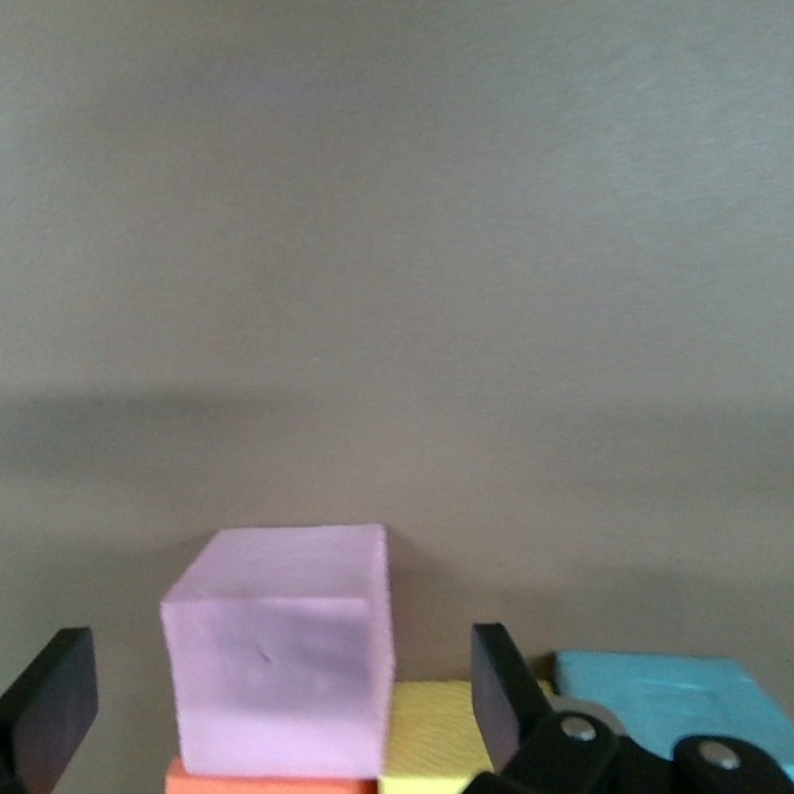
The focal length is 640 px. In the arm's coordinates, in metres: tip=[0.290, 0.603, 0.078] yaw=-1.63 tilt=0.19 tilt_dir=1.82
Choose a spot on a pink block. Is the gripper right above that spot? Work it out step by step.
Pink block: pixel (278, 612)
Where the gripper would land: (311, 573)
Offset right in the image ≈ -0.009 m
Offset up in the image ≈ -0.008 m
Image right, in the arm's axes = (cos(yaw), sin(yaw)) = (cos(-1.63), sin(-1.63)) = (-0.059, -0.998)
Image up, in the arm's axes = (-sin(yaw), cos(yaw)) = (0.998, -0.059)
Move = offset right × image right + offset up × image up = -0.009 × (-0.059, -0.998) + (-0.008) × (0.998, -0.059) = (-0.007, 0.009) m
Goal = tip + move = (0.290, 0.603) + (-0.007, 0.009) = (0.283, 0.612) m
Distance to move = √((-0.007)² + 0.009²) = 0.011 m
Lined up (within 0.02 m)? 0.011 < 0.02, so yes
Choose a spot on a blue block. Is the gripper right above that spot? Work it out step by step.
Blue block: pixel (667, 698)
Where the gripper would land: (311, 573)
Offset right in the image ≈ 0.114 m
Offset up in the image ≈ -0.047 m
Image right, in the arm's axes = (cos(yaw), sin(yaw)) = (cos(-1.63), sin(-1.63)) = (-0.059, -0.998)
Image up, in the arm's axes = (-sin(yaw), cos(yaw)) = (0.998, -0.059)
Move = offset right × image right + offset up × image up = 0.114 × (-0.059, -0.998) + (-0.047) × (0.998, -0.059) = (-0.054, -0.111) m
Goal = tip + move = (0.290, 0.603) + (-0.054, -0.111) = (0.236, 0.492) m
Distance to move = √((-0.054)² + (-0.111)²) = 0.123 m
Lined up (within 0.02 m)? 0.123 ≥ 0.02, so no
